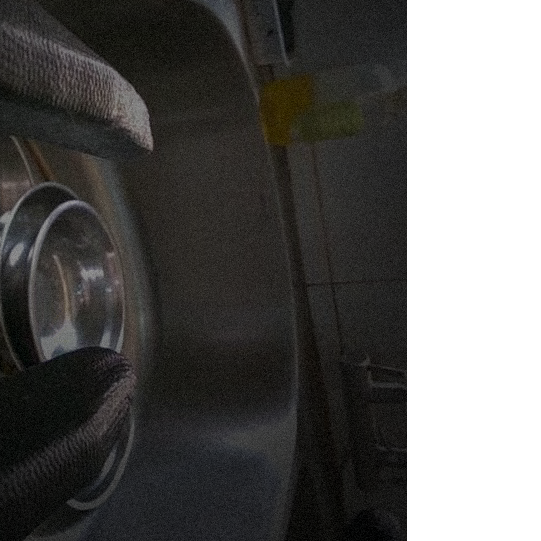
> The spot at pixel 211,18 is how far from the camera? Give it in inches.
15.6
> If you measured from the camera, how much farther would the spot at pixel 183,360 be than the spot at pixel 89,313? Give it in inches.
5.1
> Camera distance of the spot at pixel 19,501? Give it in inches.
2.5
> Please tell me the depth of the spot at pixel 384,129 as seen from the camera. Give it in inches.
21.6
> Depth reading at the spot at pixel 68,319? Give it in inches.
17.7
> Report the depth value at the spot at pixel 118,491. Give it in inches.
20.0
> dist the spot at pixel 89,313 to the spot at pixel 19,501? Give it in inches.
16.2
